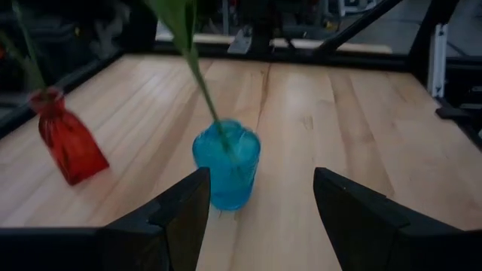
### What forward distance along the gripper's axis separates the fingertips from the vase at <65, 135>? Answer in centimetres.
17.0 centimetres

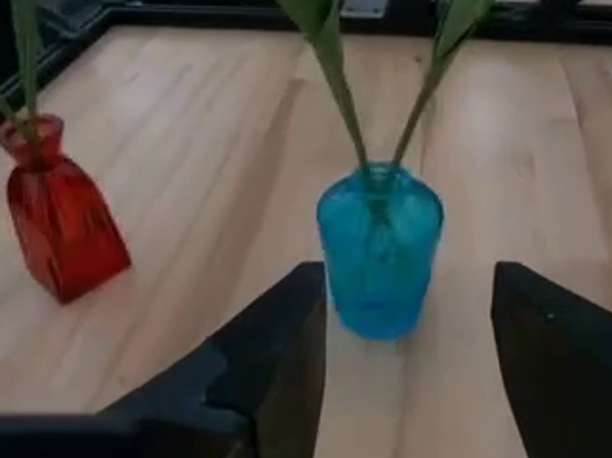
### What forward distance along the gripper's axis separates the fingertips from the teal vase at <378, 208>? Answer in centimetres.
21.1 centimetres

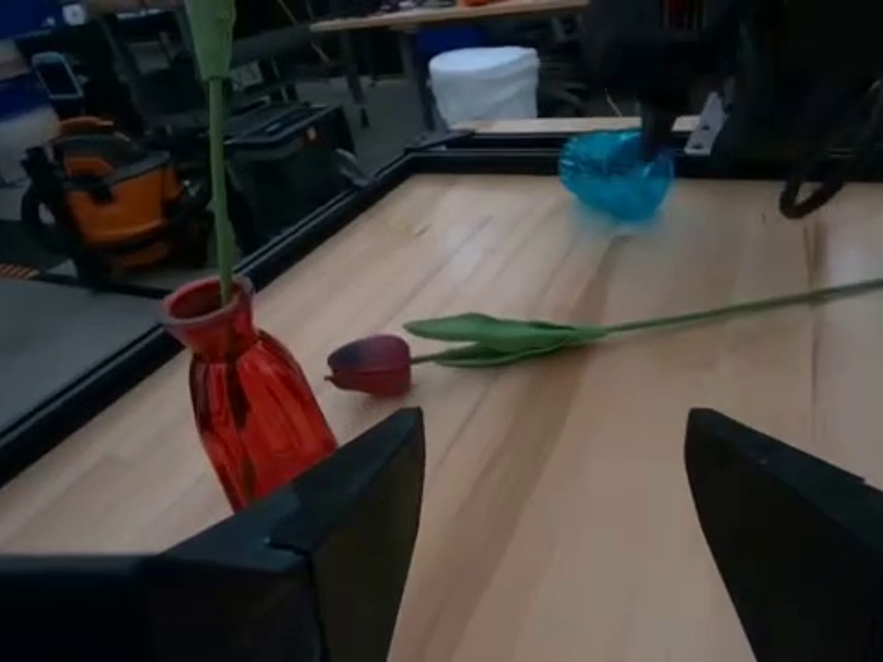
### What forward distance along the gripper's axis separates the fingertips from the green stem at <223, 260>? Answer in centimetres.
12.8 centimetres

